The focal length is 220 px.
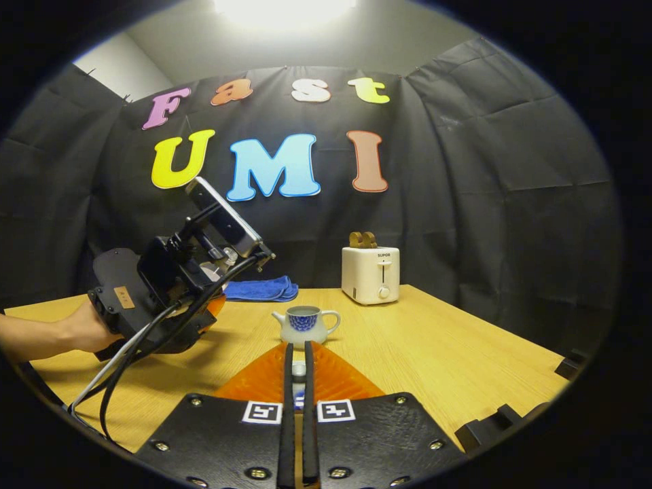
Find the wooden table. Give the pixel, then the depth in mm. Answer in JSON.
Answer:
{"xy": [437, 360], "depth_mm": 239}

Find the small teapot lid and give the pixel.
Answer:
[298, 371]

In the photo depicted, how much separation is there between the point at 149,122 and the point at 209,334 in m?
1.177

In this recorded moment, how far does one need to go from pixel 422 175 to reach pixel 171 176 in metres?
1.022

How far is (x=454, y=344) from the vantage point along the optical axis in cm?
27.8

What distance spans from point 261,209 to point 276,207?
5.1cm

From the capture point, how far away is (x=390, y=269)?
53.9 centimetres

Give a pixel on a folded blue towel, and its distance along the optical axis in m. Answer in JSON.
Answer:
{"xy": [260, 289], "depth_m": 0.610}

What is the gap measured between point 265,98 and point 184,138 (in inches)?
16.69

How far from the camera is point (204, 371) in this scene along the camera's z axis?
8.19 inches

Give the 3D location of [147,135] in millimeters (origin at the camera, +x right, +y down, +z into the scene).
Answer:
(-830, -620, 649)

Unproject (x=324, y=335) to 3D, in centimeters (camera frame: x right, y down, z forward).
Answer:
(0.2, 16.7, 32.5)

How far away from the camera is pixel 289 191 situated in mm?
748

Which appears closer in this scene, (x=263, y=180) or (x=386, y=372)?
(x=386, y=372)

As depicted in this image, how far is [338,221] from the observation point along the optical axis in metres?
0.777

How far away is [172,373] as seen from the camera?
0.596ft

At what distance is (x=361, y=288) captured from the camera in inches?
21.49

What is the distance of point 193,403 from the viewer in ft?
0.167

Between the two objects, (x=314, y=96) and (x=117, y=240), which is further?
(x=314, y=96)

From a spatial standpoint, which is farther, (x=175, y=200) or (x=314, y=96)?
(x=314, y=96)

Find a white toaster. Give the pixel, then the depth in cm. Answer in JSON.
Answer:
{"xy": [369, 276], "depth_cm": 53.6}
